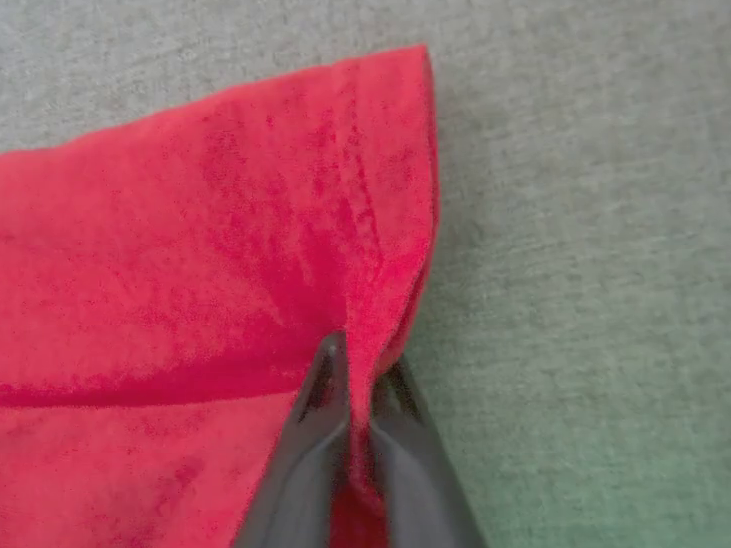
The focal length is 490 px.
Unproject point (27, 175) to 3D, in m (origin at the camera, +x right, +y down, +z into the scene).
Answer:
(-0.075, -0.022, 0.107)

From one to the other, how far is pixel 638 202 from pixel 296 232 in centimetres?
6.2

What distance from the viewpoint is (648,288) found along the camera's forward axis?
8.7 centimetres

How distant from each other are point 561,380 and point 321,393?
4.3 cm

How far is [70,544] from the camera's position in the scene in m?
0.100

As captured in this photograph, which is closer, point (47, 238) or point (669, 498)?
point (669, 498)

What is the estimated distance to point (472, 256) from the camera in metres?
0.094

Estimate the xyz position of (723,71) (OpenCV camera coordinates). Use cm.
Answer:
(6.3, -3.6, 8.7)

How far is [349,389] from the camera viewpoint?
82 mm

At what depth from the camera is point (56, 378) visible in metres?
0.107

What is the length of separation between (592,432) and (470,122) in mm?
61

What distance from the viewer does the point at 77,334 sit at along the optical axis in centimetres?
10.6

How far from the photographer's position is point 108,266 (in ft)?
0.346

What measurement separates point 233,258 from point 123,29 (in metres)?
0.066

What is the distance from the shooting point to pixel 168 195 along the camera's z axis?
0.321 feet

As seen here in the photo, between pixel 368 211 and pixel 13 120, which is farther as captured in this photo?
pixel 13 120

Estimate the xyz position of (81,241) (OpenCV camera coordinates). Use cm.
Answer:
(-6.1, -0.7, 10.5)

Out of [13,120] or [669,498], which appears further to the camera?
[13,120]

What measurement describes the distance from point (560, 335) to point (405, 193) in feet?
0.125

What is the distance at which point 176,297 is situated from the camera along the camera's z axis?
10.2 centimetres
